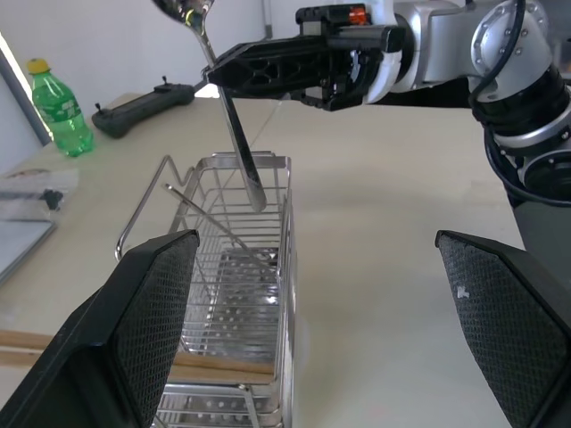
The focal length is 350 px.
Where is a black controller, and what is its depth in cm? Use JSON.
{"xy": [147, 98], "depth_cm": 73.3}
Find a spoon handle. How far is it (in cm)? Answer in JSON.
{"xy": [237, 134], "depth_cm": 22.5}
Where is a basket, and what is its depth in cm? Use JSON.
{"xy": [234, 277], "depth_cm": 36.3}
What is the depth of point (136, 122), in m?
0.702
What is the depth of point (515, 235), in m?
0.405
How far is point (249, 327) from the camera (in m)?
0.327
